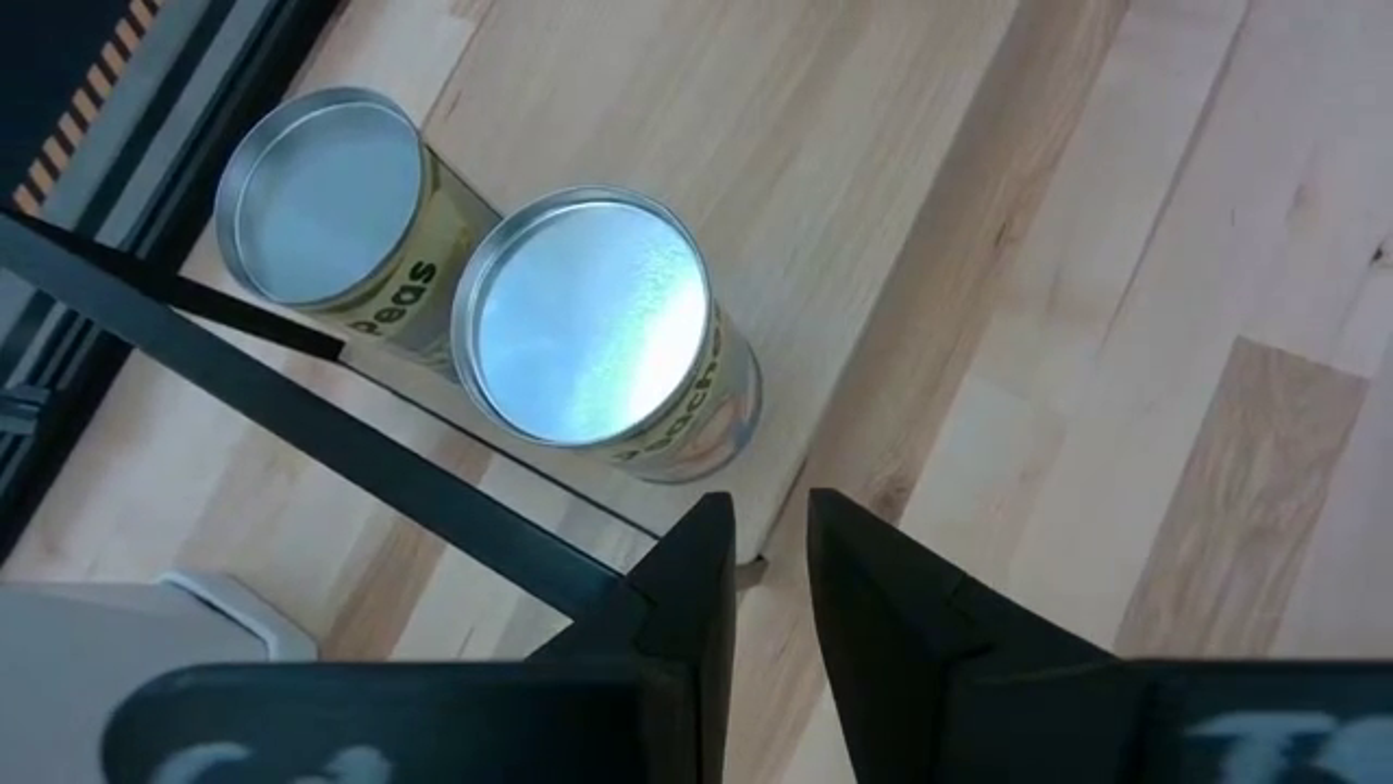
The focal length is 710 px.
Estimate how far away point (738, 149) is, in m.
0.285
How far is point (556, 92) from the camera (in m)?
0.310
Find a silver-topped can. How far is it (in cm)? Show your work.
Location: (351, 218)
Edge pixels: (319, 319), (404, 114)
Apparent size = sqrt((404 - 319)^2 + (319 - 114)^2) = 222 px
Actual size: about 6.3 cm
Depth = focal length * actual size / apparent size = 710 * 6.3 / 222 = 20.1 cm
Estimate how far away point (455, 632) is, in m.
0.313
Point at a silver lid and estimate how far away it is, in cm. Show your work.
Location: (582, 301)
Edge pixels: (488, 410), (677, 221)
Apparent size = sqrt((677 - 488)^2 + (410 - 221)^2) = 267 px
Actual size: about 6.7 cm
Depth = focal length * actual size / apparent size = 710 * 6.7 / 267 = 17.8 cm
